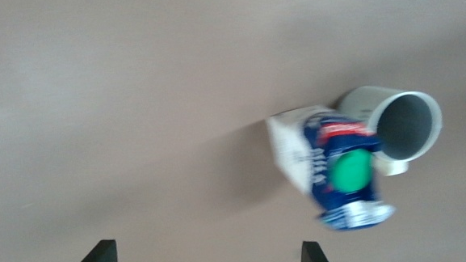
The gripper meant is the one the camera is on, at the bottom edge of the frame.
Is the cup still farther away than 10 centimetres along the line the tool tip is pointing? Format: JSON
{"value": true}
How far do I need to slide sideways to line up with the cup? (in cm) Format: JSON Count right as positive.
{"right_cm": 23.9}
